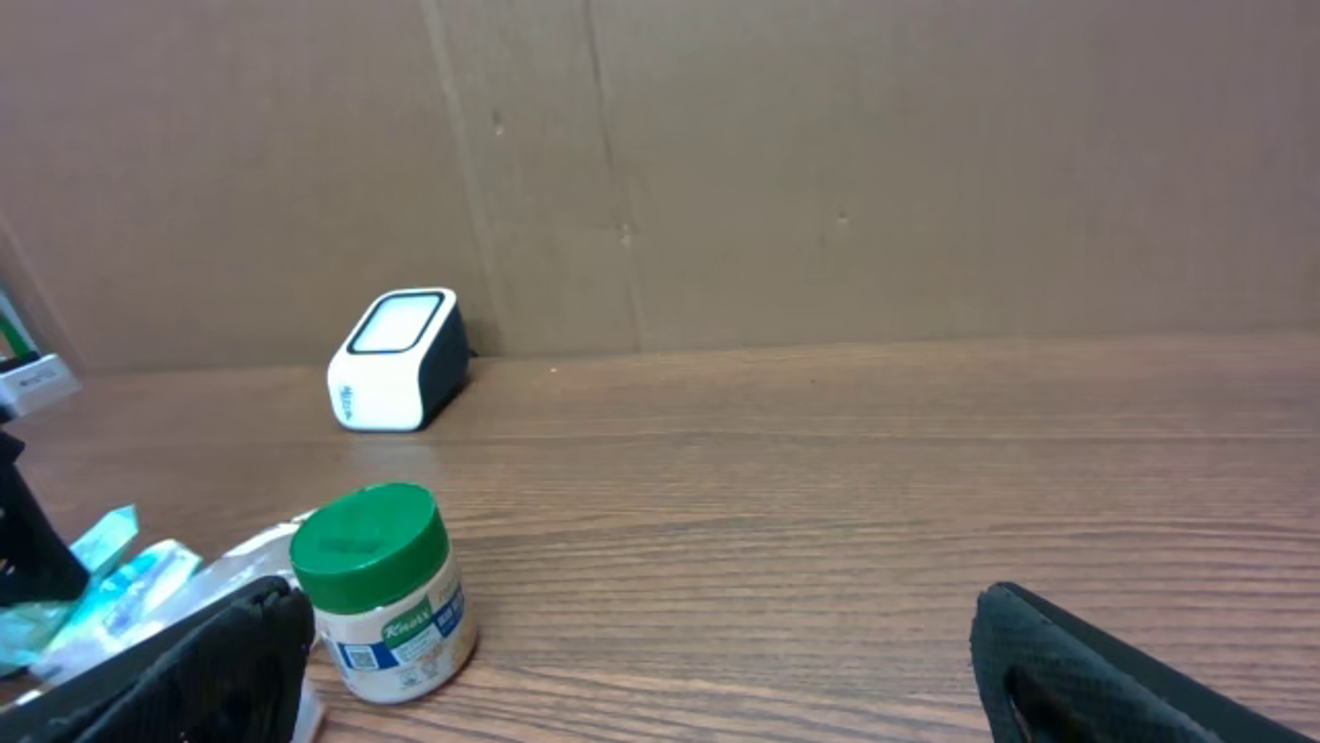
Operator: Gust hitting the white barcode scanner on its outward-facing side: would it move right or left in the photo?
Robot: right
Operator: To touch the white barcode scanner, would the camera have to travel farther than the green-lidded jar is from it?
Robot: yes
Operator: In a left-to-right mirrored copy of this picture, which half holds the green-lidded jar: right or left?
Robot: right
